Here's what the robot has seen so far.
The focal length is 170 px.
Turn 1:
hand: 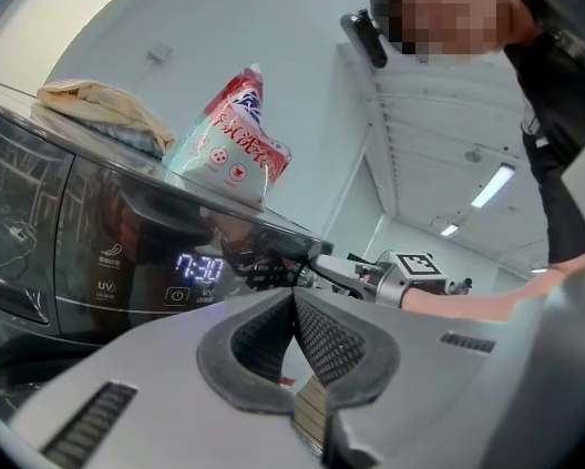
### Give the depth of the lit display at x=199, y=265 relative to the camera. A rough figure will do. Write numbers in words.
Twelve centimetres

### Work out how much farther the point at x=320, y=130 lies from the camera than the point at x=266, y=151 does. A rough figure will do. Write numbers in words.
One hundred centimetres

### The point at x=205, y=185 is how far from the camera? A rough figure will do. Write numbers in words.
Nineteen centimetres

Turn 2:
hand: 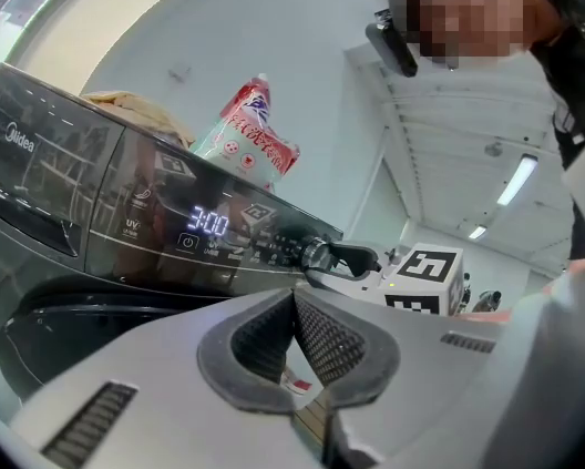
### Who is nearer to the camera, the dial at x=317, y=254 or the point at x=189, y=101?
The dial at x=317, y=254

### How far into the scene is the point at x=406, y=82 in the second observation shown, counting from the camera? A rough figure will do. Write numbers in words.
One hundred fourteen centimetres

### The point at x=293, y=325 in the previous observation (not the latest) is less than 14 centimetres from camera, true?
Yep

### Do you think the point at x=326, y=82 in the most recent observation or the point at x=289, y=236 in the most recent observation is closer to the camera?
The point at x=289, y=236 in the most recent observation

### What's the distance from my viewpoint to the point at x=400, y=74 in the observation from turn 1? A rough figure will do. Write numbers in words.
One hundred six centimetres

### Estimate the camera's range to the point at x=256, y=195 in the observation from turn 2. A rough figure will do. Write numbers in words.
Eighteen centimetres

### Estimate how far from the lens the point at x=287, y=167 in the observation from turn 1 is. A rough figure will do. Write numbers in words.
One hundred sixteen centimetres

